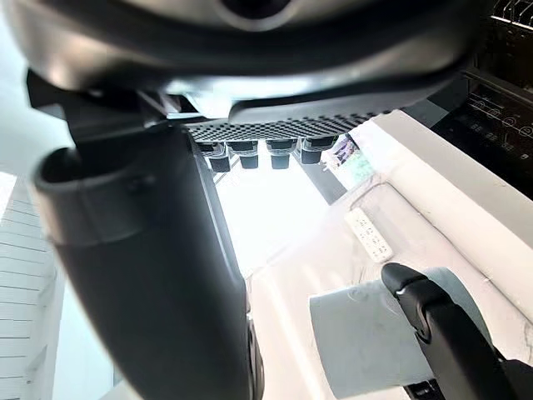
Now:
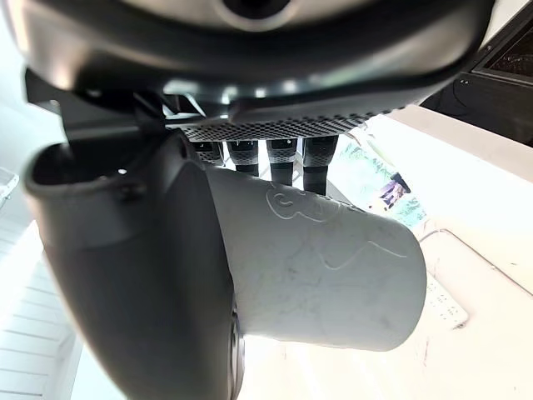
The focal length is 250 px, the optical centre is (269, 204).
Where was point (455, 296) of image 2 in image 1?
[387, 237]
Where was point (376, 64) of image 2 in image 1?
on the gripper
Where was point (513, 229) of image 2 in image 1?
[420, 185]
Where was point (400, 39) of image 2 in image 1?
on the gripper
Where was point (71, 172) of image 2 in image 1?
on the gripper
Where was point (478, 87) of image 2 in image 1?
hidden
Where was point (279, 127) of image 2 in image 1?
on the gripper
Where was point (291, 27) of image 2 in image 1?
on the gripper
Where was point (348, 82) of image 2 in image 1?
on the gripper
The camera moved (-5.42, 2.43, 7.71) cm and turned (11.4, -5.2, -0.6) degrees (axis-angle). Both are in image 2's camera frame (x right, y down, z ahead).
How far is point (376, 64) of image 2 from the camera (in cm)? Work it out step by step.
Match in image 1: it moves with the camera, so can't triangulate
Depth: about 4.6 cm
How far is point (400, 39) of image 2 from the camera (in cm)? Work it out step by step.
Match in image 1: it moves with the camera, so can't triangulate
Depth: about 4.3 cm
